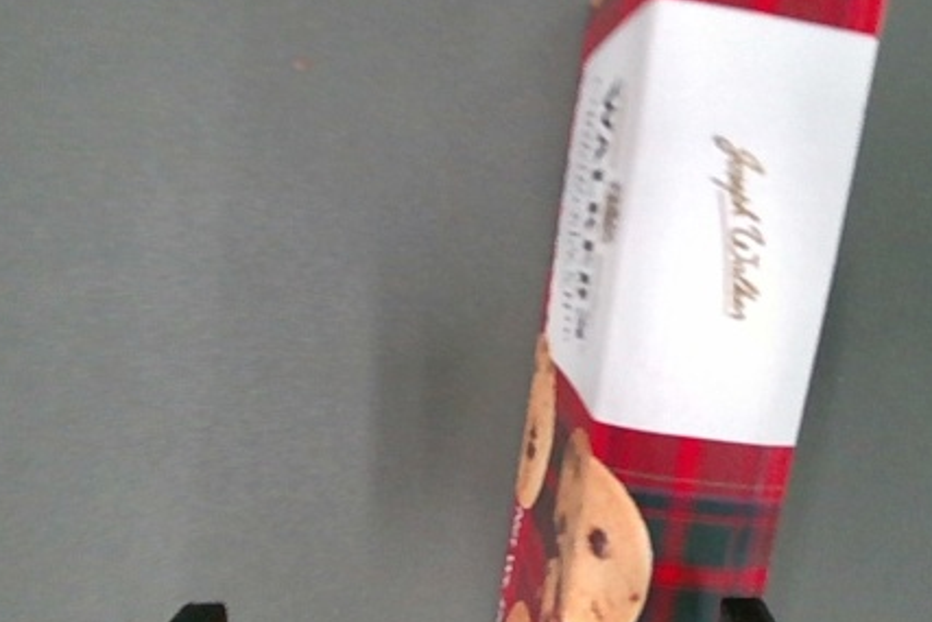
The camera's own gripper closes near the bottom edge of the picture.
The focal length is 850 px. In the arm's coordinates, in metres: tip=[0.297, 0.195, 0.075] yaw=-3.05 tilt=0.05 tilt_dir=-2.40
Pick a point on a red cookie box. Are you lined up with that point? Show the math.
Red cookie box: pixel (688, 389)
Spot straight below the gripper: (475, 480)
Offset right in the picture ≈ 0.039 m
Offset up in the picture ≈ 0.045 m
Picture right, in the arm's axes = (cos(yaw), sin(yaw)) = (cos(-3.05), sin(-3.05)) = (-0.996, -0.091)
Picture up, in the arm's axes = (-sin(yaw), cos(yaw)) = (0.091, -0.996)
Move = offset right × picture right + offset up × picture up = 0.039 × (-0.996, -0.091) + 0.045 × (0.091, -0.996) = (-0.035, -0.048) m
New position = tip + move = (0.297, 0.195) + (-0.035, -0.048) = (0.262, 0.147) m
Distance to move = √((-0.035)² + (-0.048)²) = 0.059 m
Lined up (within 0.02 m)? 0.059 ≥ 0.02, so no
